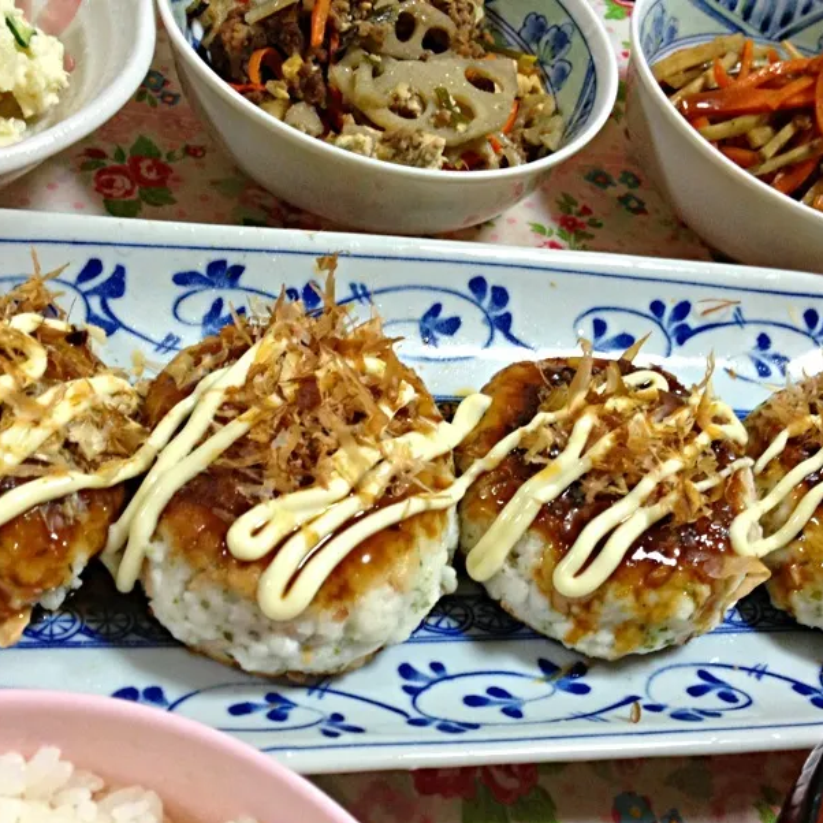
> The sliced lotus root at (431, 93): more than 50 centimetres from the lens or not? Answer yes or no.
No.
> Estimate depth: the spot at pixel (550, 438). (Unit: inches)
11.1 inches.
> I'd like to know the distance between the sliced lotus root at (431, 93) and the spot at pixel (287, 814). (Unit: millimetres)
205 millimetres.
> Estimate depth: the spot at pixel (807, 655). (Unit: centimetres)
30.0 centimetres.
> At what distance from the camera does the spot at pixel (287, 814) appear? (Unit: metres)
0.199 metres.
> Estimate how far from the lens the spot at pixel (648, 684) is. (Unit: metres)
0.283 metres.
